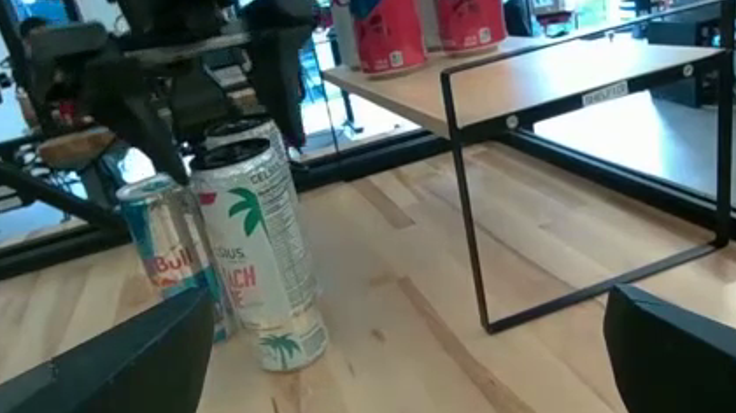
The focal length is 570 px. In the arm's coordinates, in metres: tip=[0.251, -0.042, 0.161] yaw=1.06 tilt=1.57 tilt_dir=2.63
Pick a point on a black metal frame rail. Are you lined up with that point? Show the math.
Black metal frame rail: at (521, 119)
Spot straight below the gripper: below the picture
Offset right in the picture ≈ 0.079 m
Offset up in the picture ≈ 0.235 m
Picture right, in the arm's axes = (cos(yaw), sin(yaw)) = (cos(1.06), sin(1.06)) = (0.489, 0.872)
Picture up, in the arm's axes = (-sin(yaw), cos(yaw)) = (-0.872, 0.489)
Move = offset right * picture right + offset up * picture up = 0.079 * (0.489, 0.872) + 0.235 * (-0.872, 0.489) = (-0.166, 0.184) m
Target = tip + move = (0.251, -0.042) + (-0.166, 0.184) = (0.085, 0.142) m
Length of the move = sqrt((-0.166)^2 + 0.184^2) = 0.248 m
Lined up (within 0.02 m)? 0.248 >= 0.02, so no
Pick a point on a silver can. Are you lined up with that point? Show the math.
Silver can: at (256, 240)
Spot straight below the gripper: below the picture
Offset right in the picture ≈ -0.093 m
Offset up in the picture ≈ 0.231 m
Picture right, in the arm's axes = (cos(yaw), sin(yaw)) = (cos(1.06), sin(1.06)) = (0.489, 0.872)
Picture up, in the arm's axes = (-sin(yaw), cos(yaw)) = (-0.872, 0.489)
Move = offset right * picture right + offset up * picture up = -0.093 * (0.489, 0.872) + 0.231 * (-0.872, 0.489) = (-0.247, 0.032) m
Target = tip + move = (0.251, -0.042) + (-0.247, 0.032) = (0.004, -0.010) m
Length of the move = sqrt((-0.247)^2 + 0.032^2) = 0.249 m
Lined up (within 0.02 m)? 0.249 >= 0.02, so no
